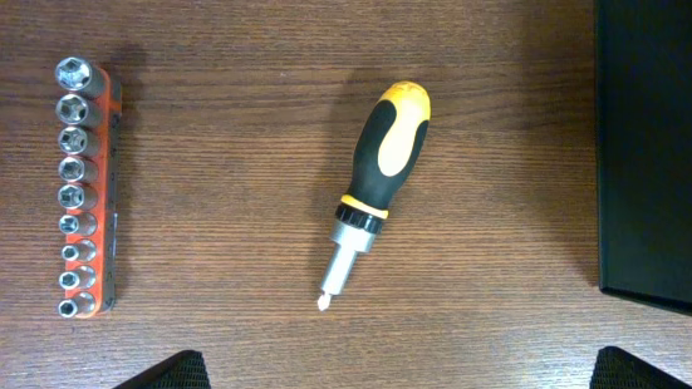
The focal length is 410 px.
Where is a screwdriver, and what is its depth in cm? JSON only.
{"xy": [394, 129], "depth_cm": 18.9}
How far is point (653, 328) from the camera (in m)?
0.23
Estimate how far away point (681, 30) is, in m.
0.17
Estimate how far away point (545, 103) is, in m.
0.23
